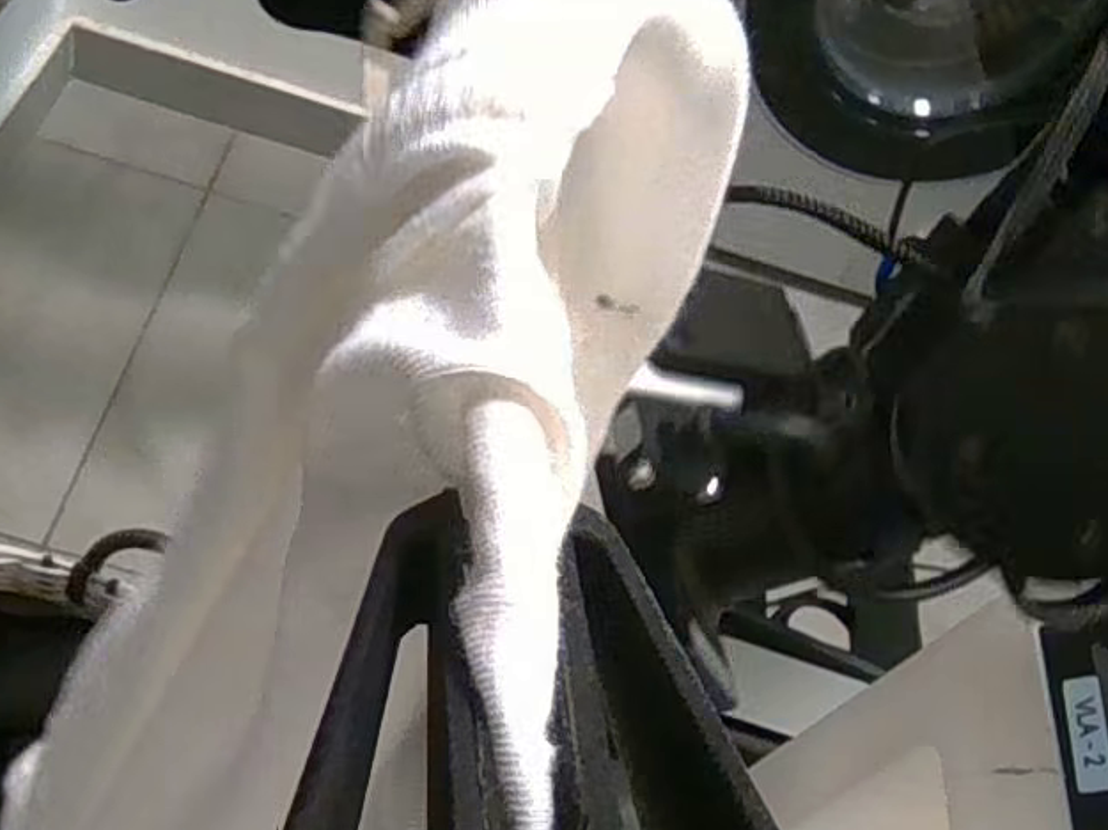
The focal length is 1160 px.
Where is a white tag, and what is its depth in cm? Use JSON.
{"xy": [1080, 692], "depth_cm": 36.4}
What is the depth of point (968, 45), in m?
1.400
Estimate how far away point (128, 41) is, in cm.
149.7
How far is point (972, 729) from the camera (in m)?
0.397
